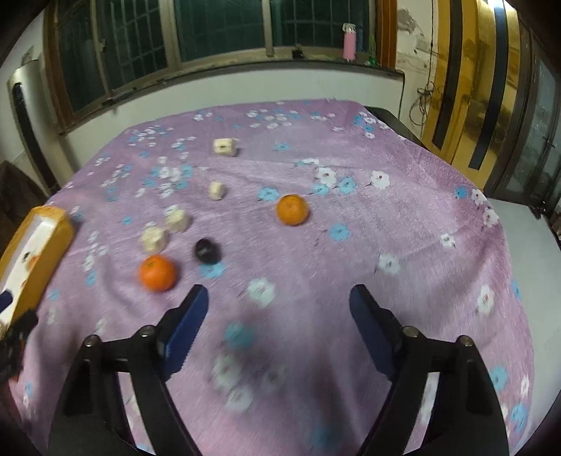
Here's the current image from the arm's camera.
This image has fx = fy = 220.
Question: In terms of distance from the camera, by what margin does the spot at 229,368 exceed the spot at 419,363? Report lengths in mm. No need to be exact. Spell it out.
Answer: seventy-eight millimetres

Question: I'd like the distance from the camera to the spot at 298,349. Report lengths in mm. No need to be exact. Spell it out.
Answer: one hundred thirty-four millimetres

Question: Find the distance between the spot at 229,368 and the spot at 129,122. Report lengths in mm. No need to be exact. Spell it out.
Answer: one thousand six hundred two millimetres

Question: What's the camera depth reading for the spot at 129,122? Report lengths in mm. No need to be exact. Spell it out.
Answer: one thousand seventy-seven millimetres

Question: Say whether the spot at 112,119 sits closer to the lens than the spot at 258,267 does. (Y/N)
Answer: N

